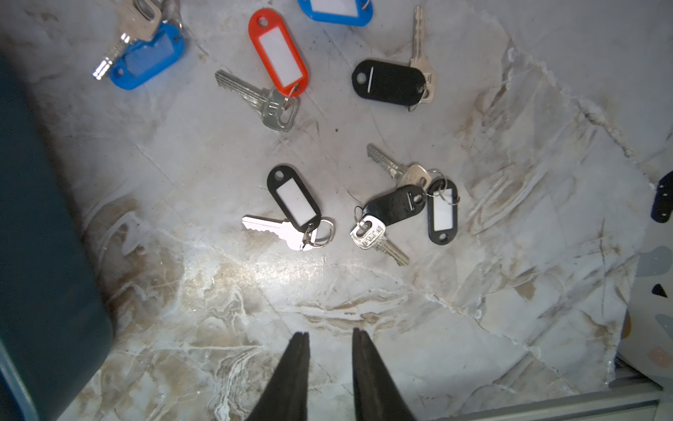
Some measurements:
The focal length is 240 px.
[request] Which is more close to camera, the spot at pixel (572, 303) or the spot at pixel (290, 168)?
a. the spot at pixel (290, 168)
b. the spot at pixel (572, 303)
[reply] a
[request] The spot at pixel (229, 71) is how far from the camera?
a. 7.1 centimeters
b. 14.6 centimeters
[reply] b
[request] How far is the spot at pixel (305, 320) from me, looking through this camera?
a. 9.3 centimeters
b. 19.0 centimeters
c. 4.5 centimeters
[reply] b
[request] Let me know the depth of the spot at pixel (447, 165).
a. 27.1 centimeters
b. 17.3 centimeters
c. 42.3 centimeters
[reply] b
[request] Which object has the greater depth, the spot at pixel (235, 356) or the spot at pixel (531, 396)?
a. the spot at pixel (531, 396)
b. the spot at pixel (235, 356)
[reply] a
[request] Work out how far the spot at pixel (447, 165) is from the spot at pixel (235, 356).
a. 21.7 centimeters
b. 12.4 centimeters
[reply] a
